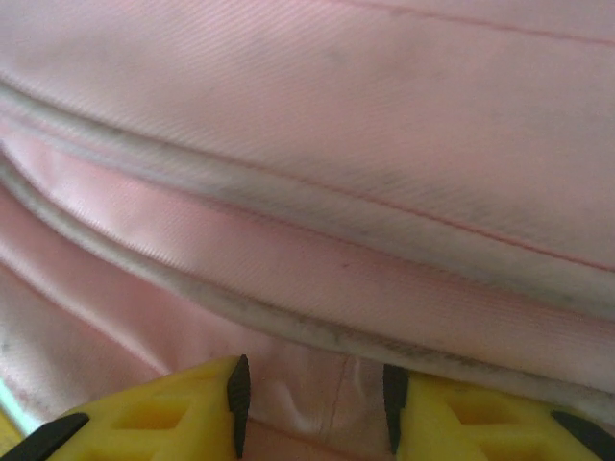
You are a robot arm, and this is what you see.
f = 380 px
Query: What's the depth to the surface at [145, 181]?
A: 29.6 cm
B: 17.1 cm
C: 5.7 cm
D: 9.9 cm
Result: D
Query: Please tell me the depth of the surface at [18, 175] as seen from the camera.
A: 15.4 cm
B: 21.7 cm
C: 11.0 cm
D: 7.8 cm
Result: C
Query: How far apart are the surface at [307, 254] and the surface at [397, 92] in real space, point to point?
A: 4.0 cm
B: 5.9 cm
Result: A
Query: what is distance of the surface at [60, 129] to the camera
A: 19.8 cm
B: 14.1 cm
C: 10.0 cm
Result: C
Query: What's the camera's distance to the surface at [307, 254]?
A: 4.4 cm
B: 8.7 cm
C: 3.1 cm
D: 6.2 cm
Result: B
